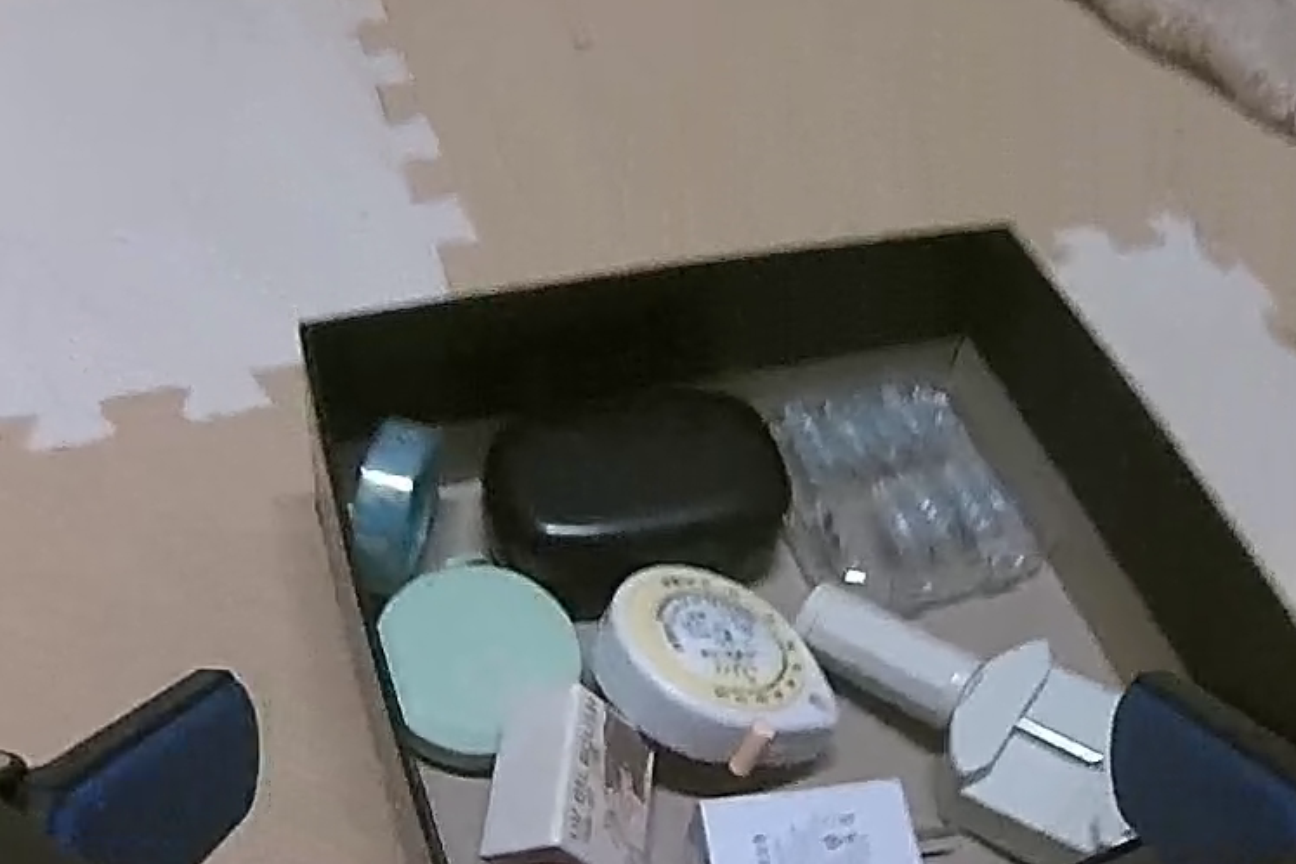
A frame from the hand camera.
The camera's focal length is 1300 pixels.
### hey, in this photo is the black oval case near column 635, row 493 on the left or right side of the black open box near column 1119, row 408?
left

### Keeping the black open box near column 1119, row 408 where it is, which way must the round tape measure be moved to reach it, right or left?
right

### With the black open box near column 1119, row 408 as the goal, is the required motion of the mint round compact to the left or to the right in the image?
right

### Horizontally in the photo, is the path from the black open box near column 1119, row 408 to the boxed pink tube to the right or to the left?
left

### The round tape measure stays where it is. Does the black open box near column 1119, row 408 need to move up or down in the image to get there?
down

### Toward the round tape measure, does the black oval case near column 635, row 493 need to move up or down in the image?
down

